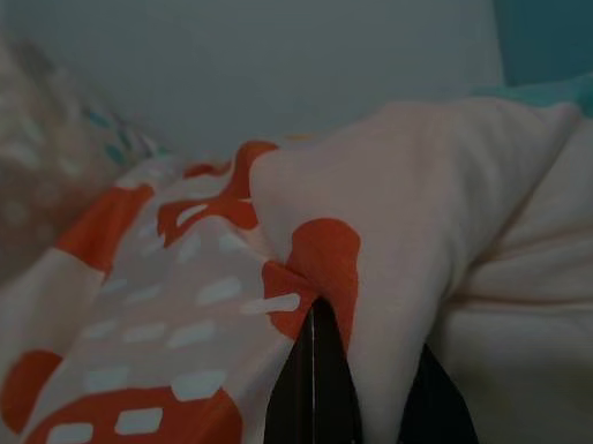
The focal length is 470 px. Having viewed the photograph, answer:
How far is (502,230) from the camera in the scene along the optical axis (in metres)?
0.12

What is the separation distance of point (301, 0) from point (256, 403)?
0.30 m

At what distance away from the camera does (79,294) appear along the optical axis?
0.674ft

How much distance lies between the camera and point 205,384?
0.345ft

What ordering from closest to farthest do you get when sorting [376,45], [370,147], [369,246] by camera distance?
[369,246], [370,147], [376,45]

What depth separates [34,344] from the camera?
185 mm

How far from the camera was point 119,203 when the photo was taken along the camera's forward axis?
23.1 centimetres

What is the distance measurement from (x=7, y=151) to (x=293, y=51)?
0.20 m

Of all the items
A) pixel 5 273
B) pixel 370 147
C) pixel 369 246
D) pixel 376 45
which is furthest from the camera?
pixel 376 45

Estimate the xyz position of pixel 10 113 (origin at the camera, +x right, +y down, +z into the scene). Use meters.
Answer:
(-0.138, -0.052, 0.233)

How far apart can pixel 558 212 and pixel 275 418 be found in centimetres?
9.2

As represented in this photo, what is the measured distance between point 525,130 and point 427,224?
50 millimetres

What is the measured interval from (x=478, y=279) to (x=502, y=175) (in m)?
0.03

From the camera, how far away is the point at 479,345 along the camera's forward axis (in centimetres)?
10.1

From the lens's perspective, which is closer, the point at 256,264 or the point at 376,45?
the point at 256,264

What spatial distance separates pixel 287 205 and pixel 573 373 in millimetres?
74

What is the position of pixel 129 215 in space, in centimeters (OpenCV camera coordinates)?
(-7.8, -0.3, 22.3)

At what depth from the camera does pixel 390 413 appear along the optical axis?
0.07m

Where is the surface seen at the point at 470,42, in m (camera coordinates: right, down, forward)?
(0.124, -0.129, 0.335)

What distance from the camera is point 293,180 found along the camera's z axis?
0.12 meters

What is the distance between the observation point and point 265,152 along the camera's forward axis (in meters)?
0.14

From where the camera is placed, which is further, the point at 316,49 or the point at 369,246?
the point at 316,49

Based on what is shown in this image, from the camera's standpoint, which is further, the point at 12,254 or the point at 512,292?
the point at 12,254
